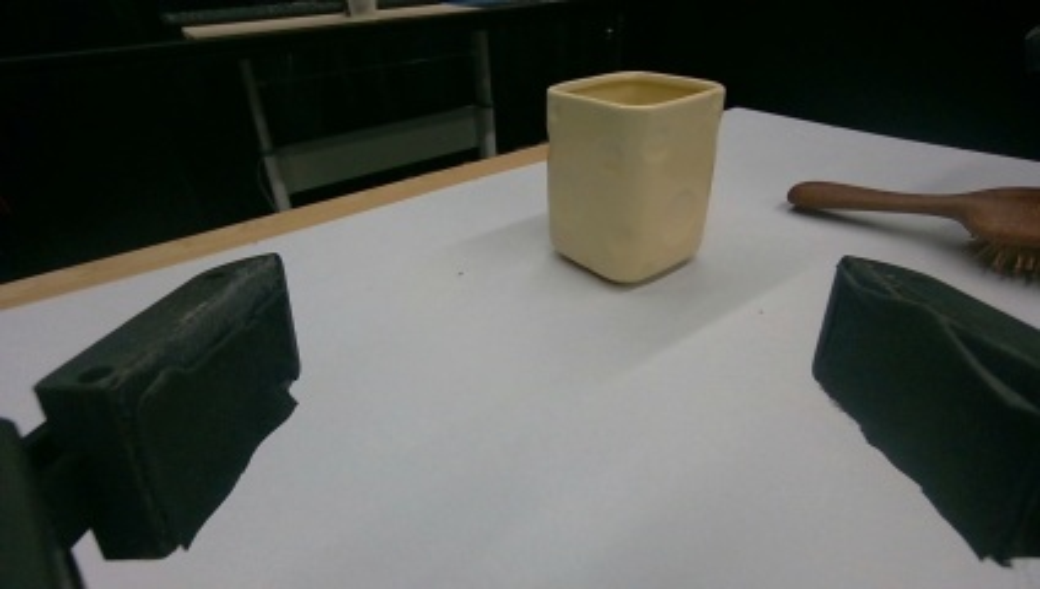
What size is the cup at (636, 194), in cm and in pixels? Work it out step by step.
Physical size ≈ 13.7 cm
Edge pixels: (636, 72), (636, 281)
Apparent size = 281 - 72 = 209 px
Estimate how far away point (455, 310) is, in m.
0.317
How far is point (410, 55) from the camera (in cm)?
171.2
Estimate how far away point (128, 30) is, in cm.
115.6
